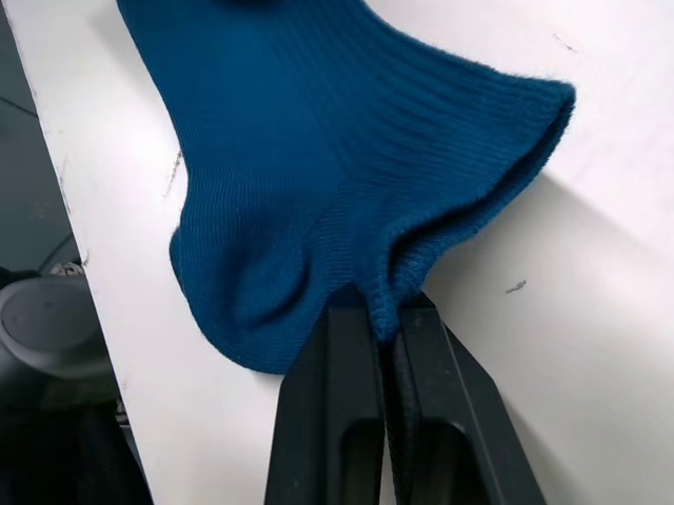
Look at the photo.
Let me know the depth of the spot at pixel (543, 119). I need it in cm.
8.5 cm
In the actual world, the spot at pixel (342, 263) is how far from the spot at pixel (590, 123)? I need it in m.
0.085 m
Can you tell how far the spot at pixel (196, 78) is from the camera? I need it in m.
0.152 m
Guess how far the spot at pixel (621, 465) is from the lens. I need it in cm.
8.7 cm
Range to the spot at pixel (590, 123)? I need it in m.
0.119 m
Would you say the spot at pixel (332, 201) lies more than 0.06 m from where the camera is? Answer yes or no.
Yes
